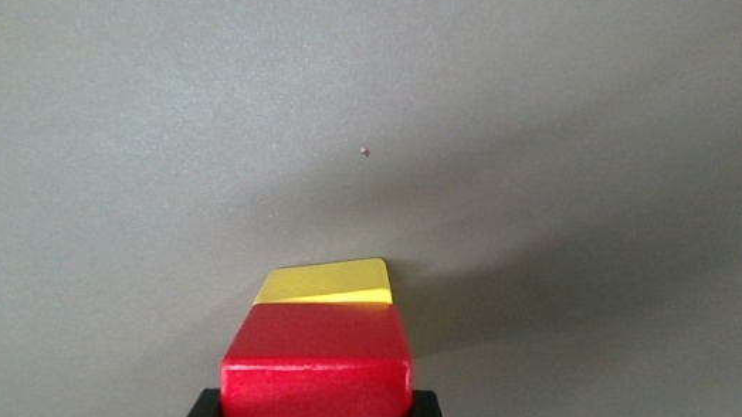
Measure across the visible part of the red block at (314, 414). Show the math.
Physical span: about 5.0 cm
Edges: (223, 414), (407, 414)
Span in the image = 407 - 223 = 184 px
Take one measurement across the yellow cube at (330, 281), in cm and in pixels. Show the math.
Physical span: about 5.1 cm
Edges: (266, 281), (389, 281)
Span in the image = 389 - 266 = 123 px
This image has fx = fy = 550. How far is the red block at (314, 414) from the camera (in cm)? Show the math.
Distance from the camera = focal length * physical span / span in the image = 550 * 5.0 / 184 = 14.9 cm
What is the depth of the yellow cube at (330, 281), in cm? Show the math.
Distance from the camera = focal length * physical span / span in the image = 550 * 5.1 / 123 = 22.8 cm
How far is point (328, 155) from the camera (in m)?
0.231
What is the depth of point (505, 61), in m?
0.225
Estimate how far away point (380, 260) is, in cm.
23.4
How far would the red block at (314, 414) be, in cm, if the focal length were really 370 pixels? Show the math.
Distance from the camera = focal length * physical span / span in the image = 370 * 5.0 / 184 = 10.1 cm
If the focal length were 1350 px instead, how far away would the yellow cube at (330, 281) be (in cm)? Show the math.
Distance from the camera = focal length * physical span / span in the image = 1350 * 5.1 / 123 = 56.0 cm
